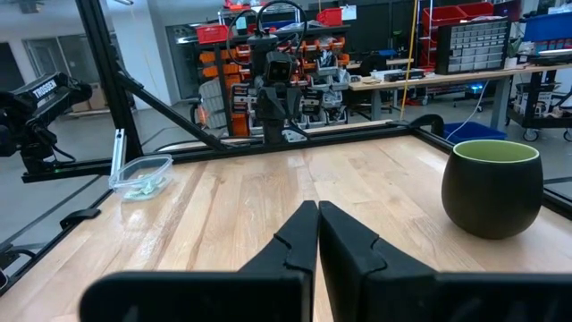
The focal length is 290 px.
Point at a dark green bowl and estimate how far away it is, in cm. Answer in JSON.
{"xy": [492, 189], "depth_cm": 32.1}
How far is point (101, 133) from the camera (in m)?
3.625
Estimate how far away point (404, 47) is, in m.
3.576
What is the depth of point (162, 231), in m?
0.444
